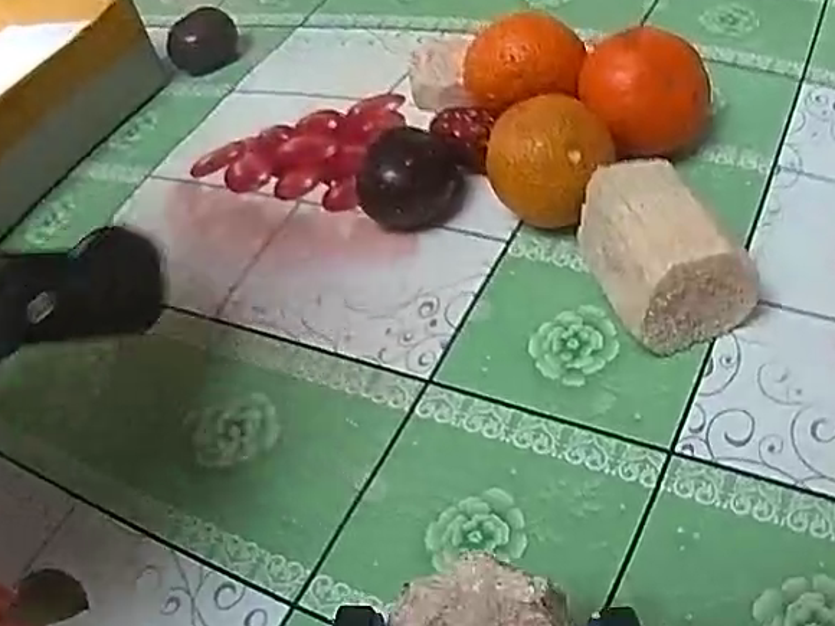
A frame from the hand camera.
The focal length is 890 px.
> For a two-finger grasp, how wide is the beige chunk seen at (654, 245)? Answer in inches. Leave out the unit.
1.1
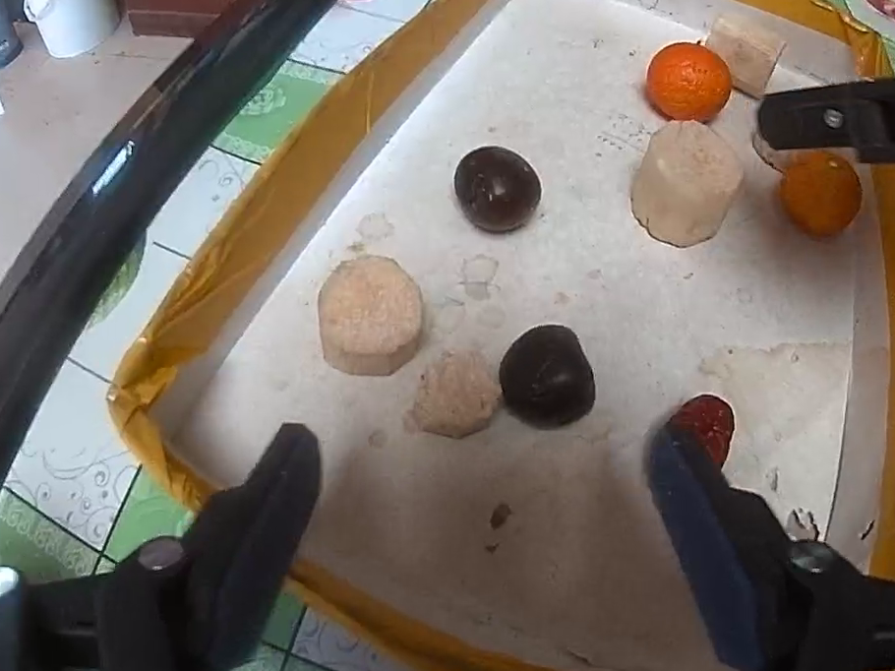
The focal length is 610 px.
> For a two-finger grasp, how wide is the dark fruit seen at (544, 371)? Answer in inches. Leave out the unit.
0.9
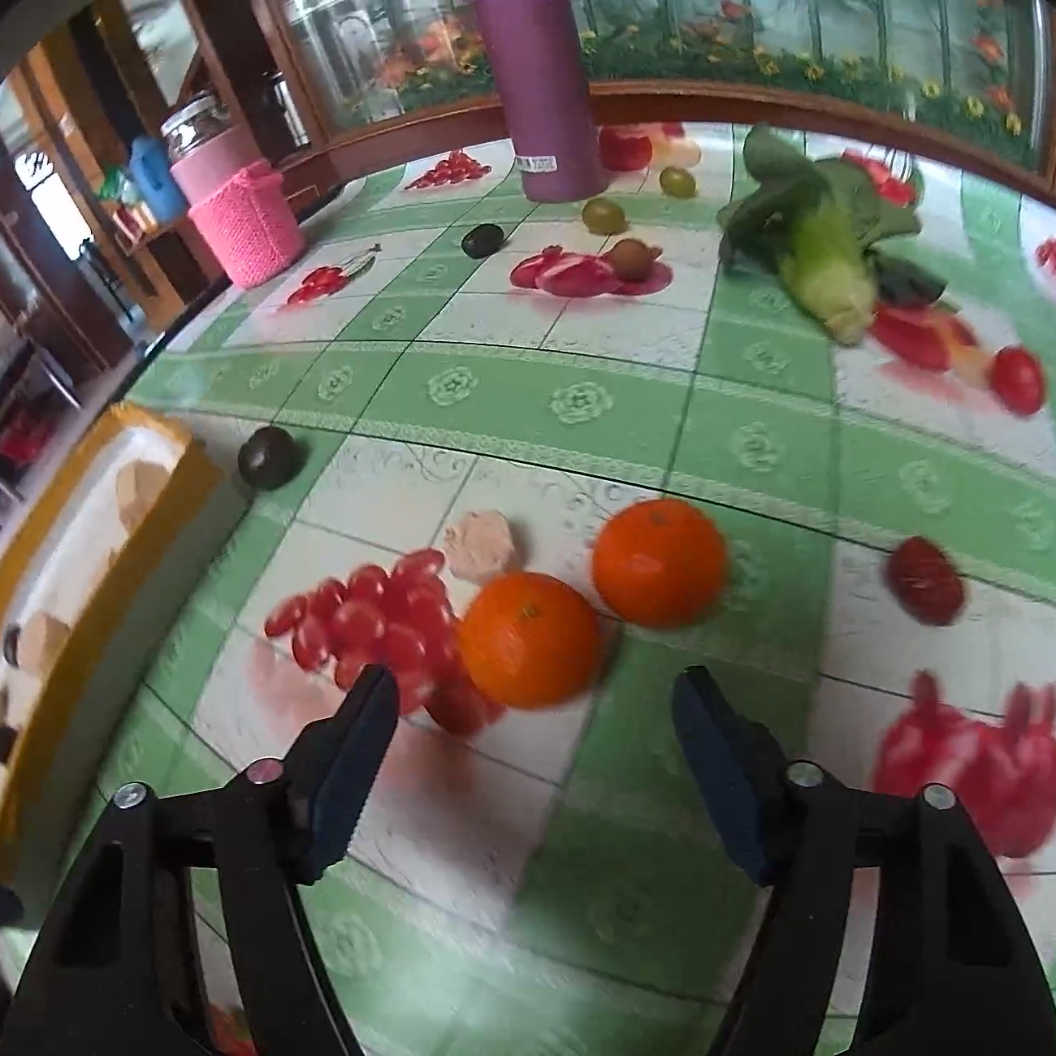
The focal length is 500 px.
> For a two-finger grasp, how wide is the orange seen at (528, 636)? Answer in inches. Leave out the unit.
1.4
